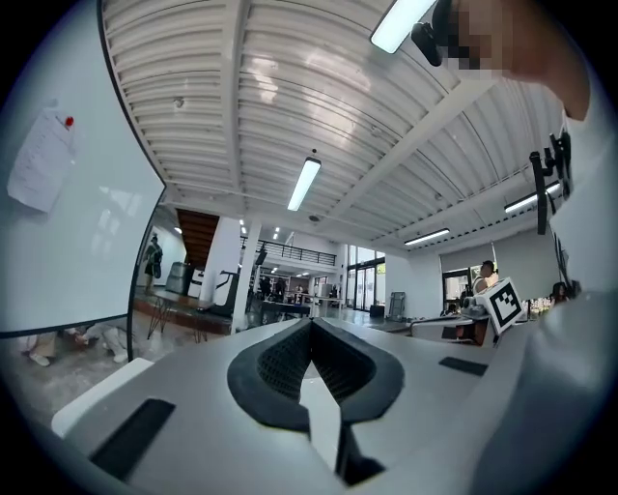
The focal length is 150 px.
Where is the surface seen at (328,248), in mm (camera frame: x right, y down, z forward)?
(791, 77, 5977)

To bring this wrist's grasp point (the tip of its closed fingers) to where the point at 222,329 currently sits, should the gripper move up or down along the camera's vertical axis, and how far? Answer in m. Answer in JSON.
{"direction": "down", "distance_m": 1.662}

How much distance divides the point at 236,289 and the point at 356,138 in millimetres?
3671

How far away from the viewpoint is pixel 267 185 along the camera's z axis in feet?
8.154

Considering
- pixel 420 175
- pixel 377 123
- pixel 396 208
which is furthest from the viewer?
pixel 396 208

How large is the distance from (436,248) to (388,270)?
213.6 centimetres

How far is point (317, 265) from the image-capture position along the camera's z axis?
5.886m

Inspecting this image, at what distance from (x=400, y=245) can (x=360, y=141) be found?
4.078 metres

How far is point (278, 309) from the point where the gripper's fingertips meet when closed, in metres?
2.974

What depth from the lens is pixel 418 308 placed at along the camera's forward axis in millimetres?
4190

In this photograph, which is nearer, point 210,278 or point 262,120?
point 262,120

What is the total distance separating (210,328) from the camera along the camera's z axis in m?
2.463

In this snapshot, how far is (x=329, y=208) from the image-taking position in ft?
9.909

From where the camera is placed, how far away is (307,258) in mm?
5802

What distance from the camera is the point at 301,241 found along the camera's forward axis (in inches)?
227.41

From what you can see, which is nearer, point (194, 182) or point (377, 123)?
point (377, 123)

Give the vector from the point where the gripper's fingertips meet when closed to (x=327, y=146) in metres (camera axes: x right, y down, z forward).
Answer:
(0.221, -1.327, 1.510)

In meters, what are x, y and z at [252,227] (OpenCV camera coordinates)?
(-1.367, -0.465, 3.330)

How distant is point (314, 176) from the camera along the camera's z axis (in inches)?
68.70

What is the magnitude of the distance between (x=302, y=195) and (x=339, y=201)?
892 mm

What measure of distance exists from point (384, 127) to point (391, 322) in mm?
5663

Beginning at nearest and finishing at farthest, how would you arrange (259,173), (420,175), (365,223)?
(420,175)
(259,173)
(365,223)

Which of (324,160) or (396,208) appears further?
(396,208)

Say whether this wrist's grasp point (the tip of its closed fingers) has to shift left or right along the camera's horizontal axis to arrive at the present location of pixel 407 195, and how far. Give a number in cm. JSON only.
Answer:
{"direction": "right", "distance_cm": 171.0}

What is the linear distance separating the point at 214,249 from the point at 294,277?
3.362m

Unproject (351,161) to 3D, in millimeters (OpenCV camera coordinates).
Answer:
(569, -1174, 1799)

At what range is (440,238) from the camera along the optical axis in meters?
3.563
